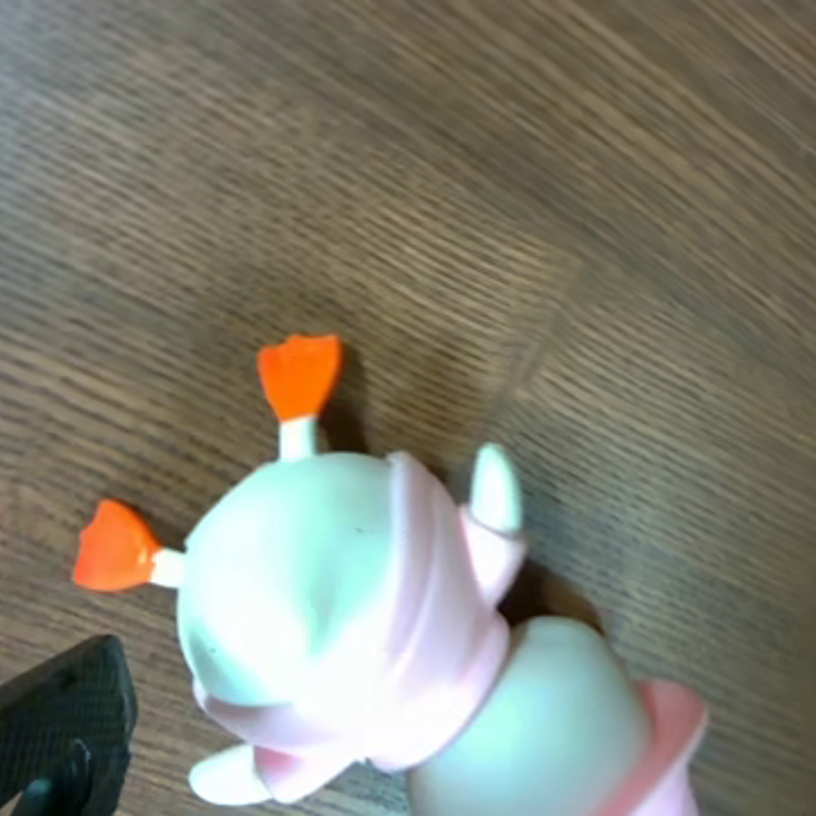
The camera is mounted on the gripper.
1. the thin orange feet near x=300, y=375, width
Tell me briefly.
It's about 1.5 cm across.
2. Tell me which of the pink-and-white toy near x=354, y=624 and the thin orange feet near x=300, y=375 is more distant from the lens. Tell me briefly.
The thin orange feet is the farther one.
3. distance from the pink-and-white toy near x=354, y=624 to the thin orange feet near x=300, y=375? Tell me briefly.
They're about 5.0 cm apart.
